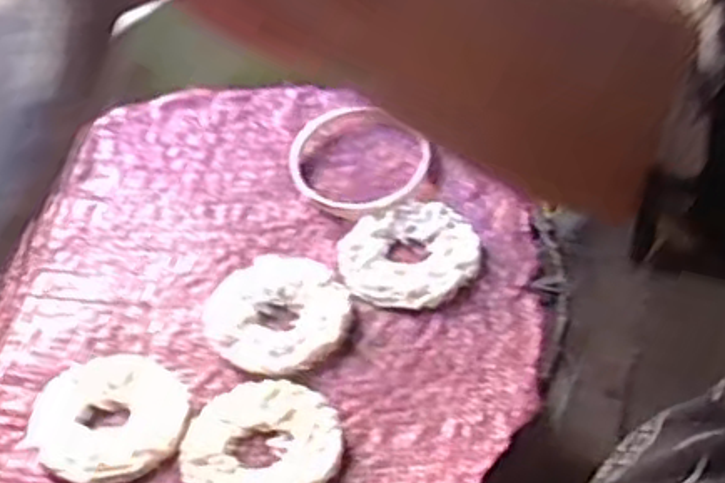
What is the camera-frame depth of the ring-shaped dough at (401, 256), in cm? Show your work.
Edge pixels: (336, 256), (483, 256)
True size across the view ≈ 8.8 cm
Apparent size = 483 − 336 = 147 px
Focal length ≈ 970 px
Distance = focal length × true size ÷ apparent size = 970 × 8.8 ÷ 147 = 58.1 cm
